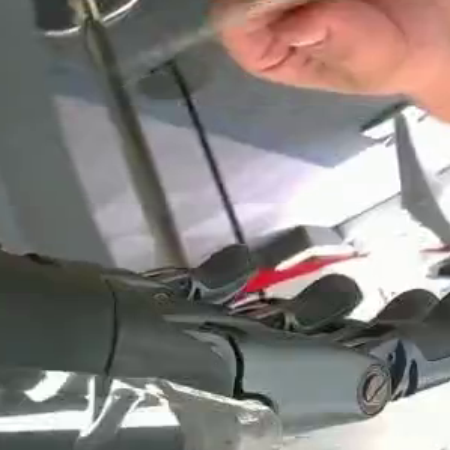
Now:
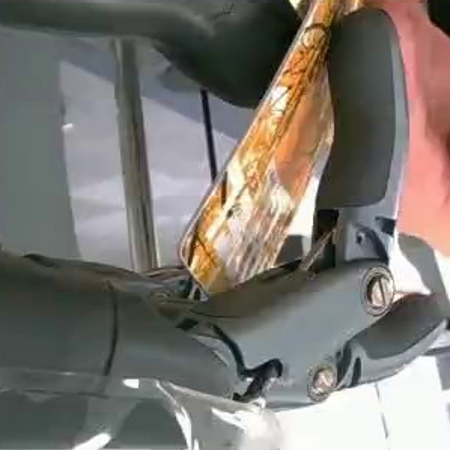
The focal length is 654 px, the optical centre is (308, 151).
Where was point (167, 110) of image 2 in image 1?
[151, 123]
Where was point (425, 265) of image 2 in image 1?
[433, 222]
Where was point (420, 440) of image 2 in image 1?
out of view
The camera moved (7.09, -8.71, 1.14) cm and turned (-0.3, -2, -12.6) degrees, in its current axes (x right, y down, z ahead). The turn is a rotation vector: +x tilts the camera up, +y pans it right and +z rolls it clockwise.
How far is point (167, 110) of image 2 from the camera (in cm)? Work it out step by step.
Match in image 1: (151, 123)
Lens distortion: small
With the camera's turn undone = (151, 123) rotated by (0.3, 2, 12.6) degrees = (185, 89)
Disparity in y = 89 - 110 = -21 px
Pixels from centre = 89 - 151 = -62 px
Depth = (focal length * move down - pixels from centre * move ahead) / disparity = (654 * (-8.71) - (-62) * 1.14) / (-21) = (-5696.34 - (-70.68)) / (-21) = -5625.66 / (-21) = 267.9 cm
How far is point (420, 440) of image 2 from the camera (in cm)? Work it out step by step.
Match in image 1: out of view, so can't triangulate
Depth: about 440.6 cm
